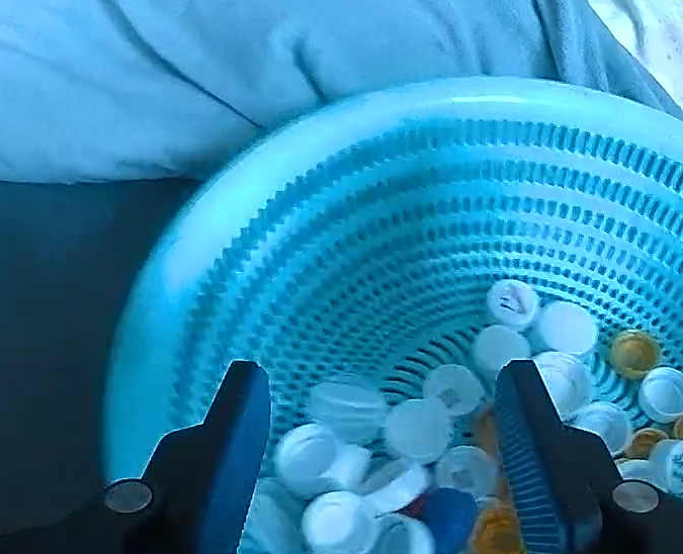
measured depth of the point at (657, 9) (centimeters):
41.1
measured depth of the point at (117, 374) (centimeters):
21.4
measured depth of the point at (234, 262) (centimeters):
27.5
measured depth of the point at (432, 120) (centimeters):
32.4
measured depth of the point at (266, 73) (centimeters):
36.9
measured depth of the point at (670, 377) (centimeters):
32.3
